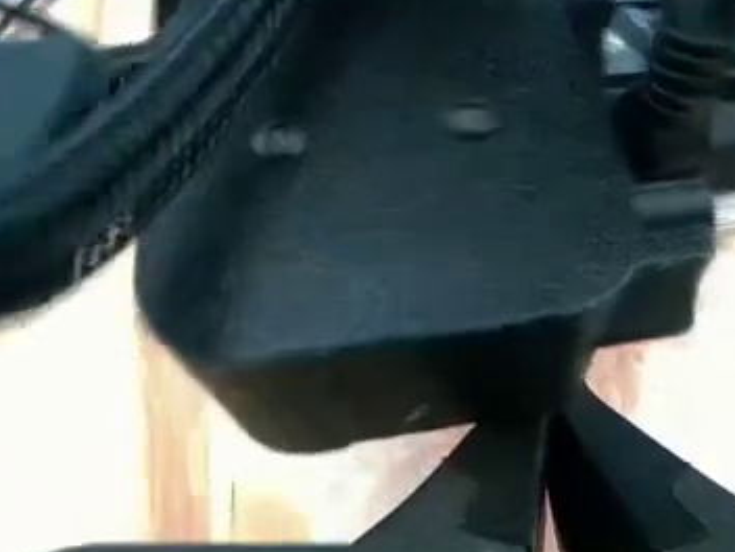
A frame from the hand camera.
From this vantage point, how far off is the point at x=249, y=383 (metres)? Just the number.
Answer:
0.072
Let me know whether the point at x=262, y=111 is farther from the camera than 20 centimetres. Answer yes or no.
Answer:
No.
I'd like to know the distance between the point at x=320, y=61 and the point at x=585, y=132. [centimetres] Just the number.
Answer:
3.5
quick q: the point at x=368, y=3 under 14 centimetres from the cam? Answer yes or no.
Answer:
Yes.
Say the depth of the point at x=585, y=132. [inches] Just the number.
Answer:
3.1
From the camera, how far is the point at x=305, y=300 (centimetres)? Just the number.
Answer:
7.2
